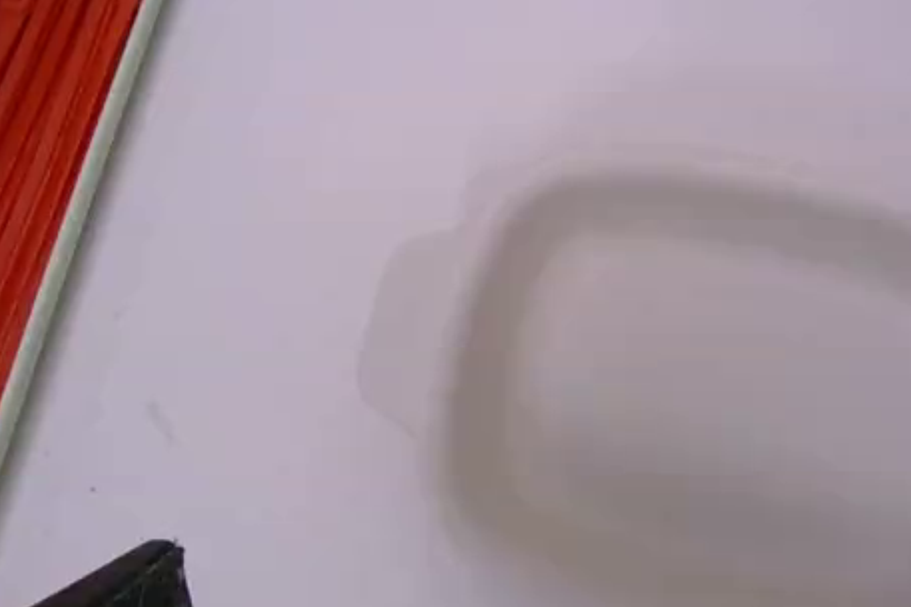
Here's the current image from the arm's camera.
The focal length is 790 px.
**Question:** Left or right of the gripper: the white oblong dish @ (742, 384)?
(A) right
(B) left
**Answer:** A

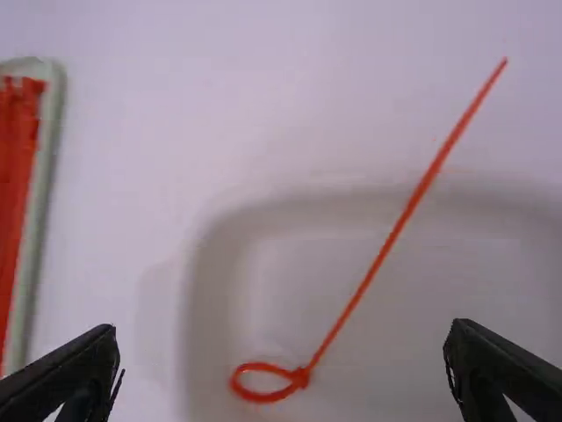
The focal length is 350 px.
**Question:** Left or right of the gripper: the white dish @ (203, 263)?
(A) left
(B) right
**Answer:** A

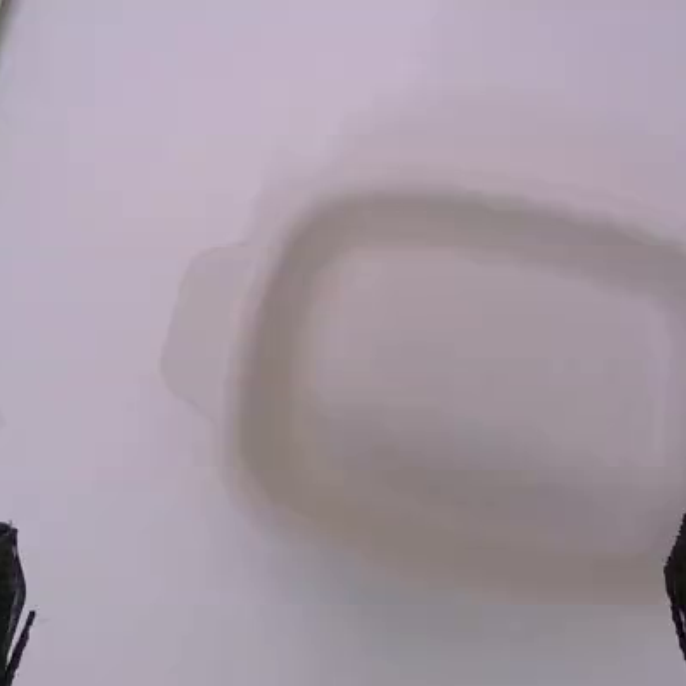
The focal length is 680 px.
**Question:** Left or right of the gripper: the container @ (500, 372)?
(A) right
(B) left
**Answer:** A

